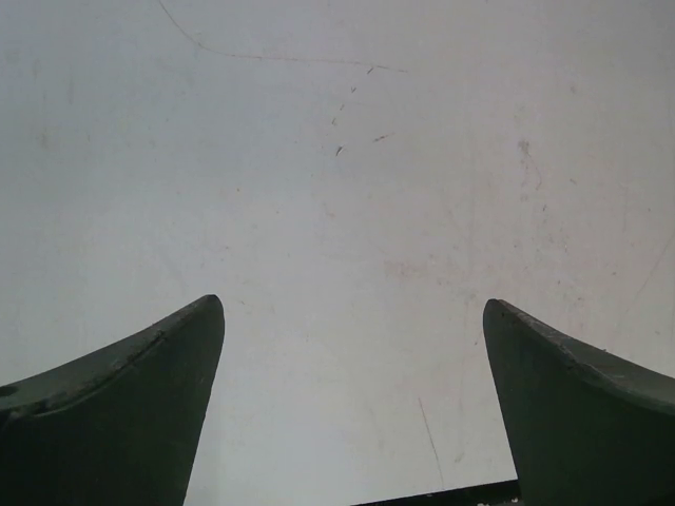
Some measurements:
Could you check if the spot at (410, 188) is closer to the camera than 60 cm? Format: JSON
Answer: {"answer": true}
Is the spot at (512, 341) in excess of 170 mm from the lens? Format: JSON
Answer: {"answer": false}
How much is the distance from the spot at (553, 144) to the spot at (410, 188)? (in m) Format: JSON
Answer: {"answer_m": 0.134}
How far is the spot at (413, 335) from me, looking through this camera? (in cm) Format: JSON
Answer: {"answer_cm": 32.8}
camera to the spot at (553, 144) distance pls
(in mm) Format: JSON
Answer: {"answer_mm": 361}
